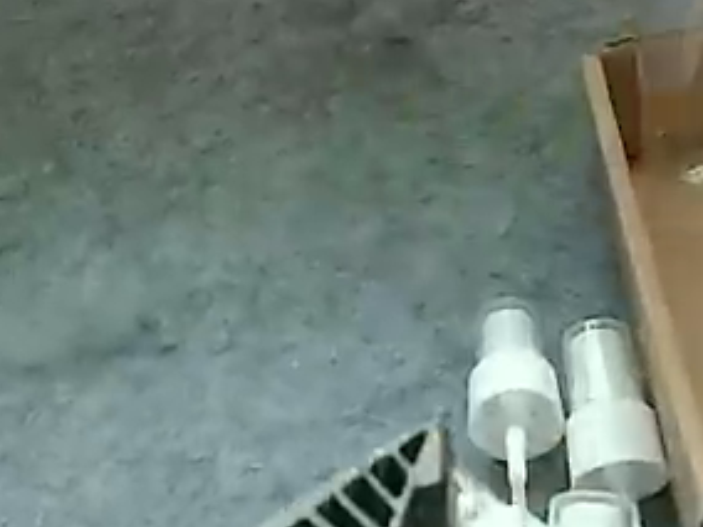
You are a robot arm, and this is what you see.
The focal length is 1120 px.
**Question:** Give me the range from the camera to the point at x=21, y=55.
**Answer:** 432 mm

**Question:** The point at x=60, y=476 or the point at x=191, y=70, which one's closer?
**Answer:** the point at x=60, y=476

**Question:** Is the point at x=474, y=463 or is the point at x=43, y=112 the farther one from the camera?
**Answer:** the point at x=43, y=112

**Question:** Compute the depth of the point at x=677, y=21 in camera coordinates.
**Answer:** 281 mm

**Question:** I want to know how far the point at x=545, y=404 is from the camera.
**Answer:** 259 mm

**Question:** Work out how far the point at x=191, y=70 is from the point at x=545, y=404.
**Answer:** 206 mm

